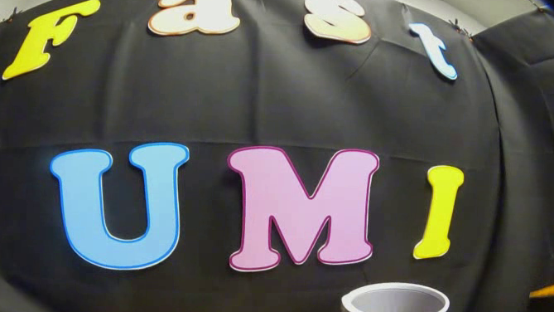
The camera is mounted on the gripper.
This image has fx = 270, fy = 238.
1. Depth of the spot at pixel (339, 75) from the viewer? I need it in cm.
62.8
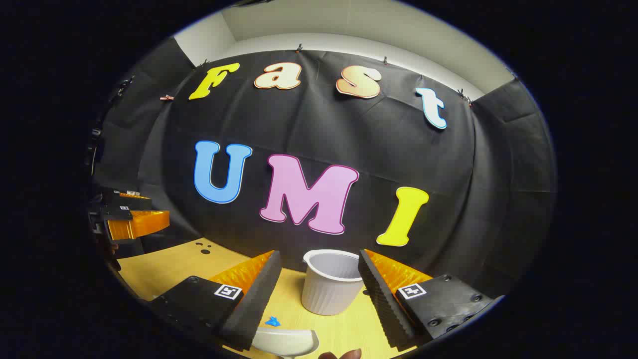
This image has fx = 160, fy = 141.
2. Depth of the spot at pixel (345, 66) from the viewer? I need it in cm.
43.3
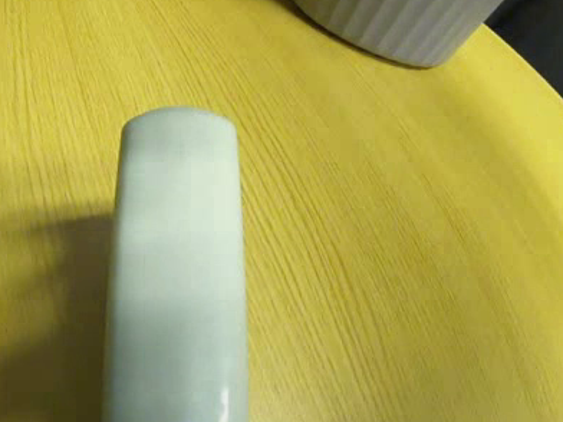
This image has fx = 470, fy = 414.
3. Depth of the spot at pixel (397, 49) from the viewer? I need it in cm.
39.6
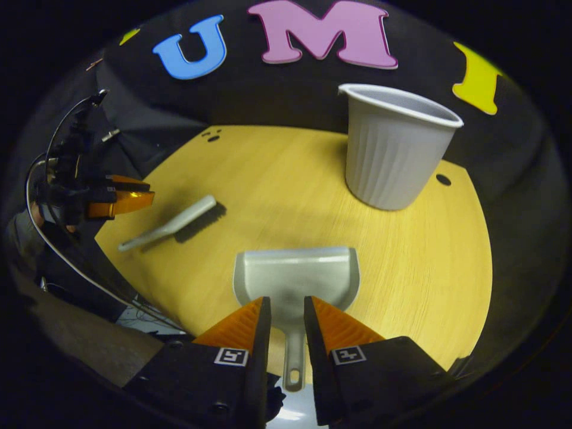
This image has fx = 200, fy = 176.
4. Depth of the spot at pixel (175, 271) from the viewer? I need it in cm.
33.8
